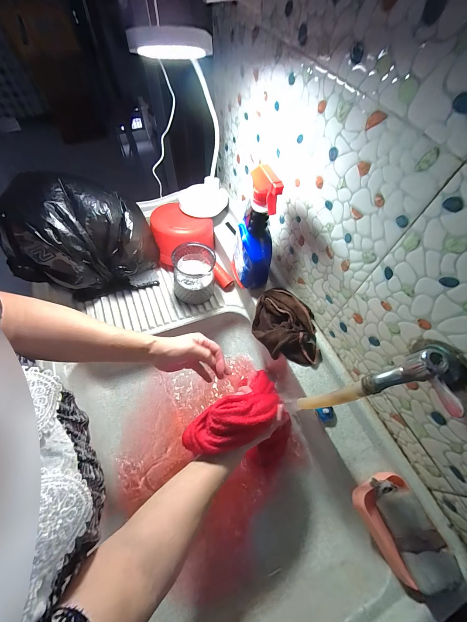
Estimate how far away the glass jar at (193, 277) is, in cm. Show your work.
Edges: (193, 242), (193, 305)
Physical size ≈ 15.9 cm
Size in the image = 305 - 242 = 63 px
Focal length ≈ 240 px
Distance from the camera = focal length * physical size / size in the image = 240 * 15.9 / 63 = 60.6 cm
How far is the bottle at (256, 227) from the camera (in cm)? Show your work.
Edges: (267, 164), (246, 289)
Physical size ≈ 25.9 cm
Size in the image = sqrt((267 - 246)^2 + (289 - 164)^2) = 127 px
Distance from the camera = focal length * physical size / size in the image = 240 * 25.9 / 127 = 48.9 cm
